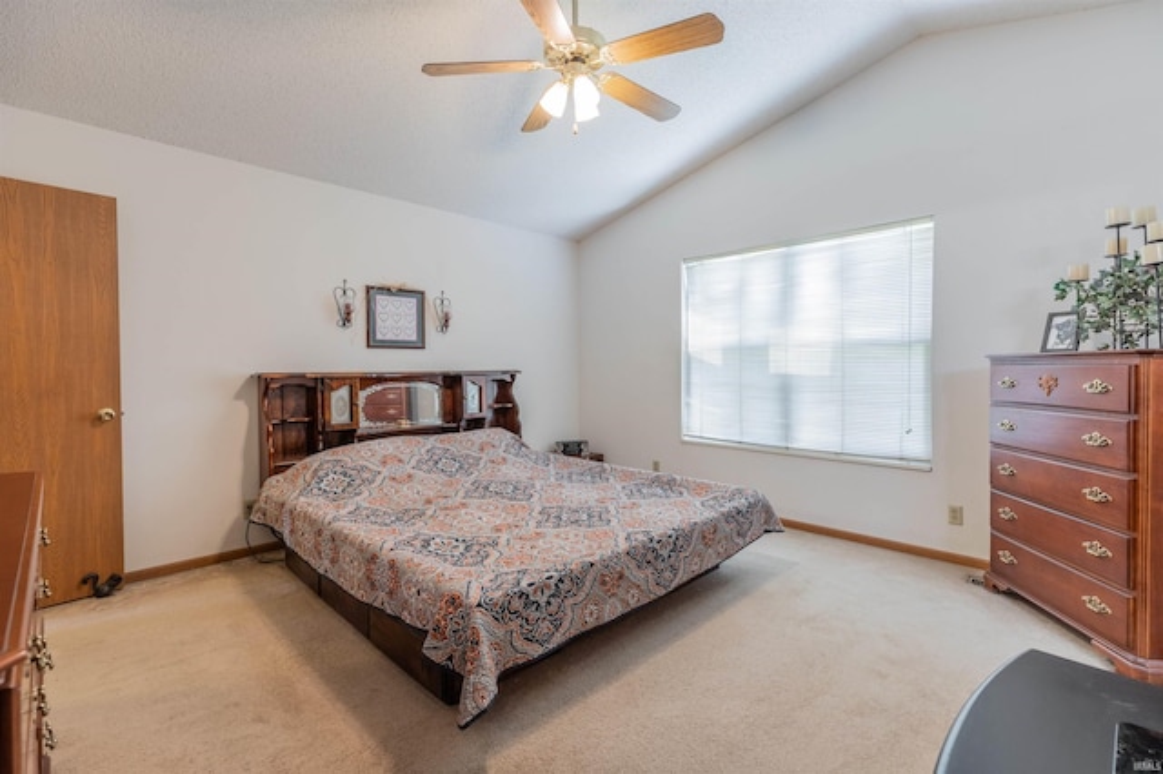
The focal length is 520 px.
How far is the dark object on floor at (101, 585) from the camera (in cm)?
277.2
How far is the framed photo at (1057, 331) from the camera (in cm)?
271.8
